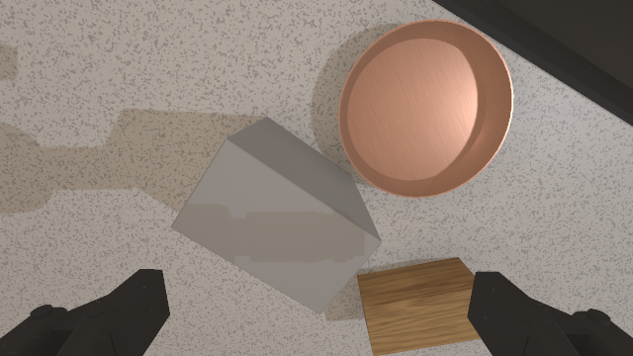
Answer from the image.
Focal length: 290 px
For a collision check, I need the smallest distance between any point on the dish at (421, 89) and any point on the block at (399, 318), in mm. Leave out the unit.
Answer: 79
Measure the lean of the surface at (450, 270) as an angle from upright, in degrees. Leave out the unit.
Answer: 0
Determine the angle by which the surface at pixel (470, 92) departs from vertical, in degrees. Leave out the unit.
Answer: 90
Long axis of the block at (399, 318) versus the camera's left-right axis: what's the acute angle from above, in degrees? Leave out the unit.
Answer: 11
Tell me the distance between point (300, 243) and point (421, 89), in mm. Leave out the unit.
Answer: 170
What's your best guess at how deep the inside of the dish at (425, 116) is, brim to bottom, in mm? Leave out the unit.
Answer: 20
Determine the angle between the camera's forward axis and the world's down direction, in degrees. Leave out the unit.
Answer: 16
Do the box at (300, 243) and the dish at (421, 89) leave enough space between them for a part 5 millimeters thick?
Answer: Yes.
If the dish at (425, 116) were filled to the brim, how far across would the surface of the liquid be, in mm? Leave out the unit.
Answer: 132
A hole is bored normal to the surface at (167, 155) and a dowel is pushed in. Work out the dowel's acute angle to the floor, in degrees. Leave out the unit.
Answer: 90
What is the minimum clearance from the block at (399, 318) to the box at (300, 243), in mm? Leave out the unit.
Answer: 72
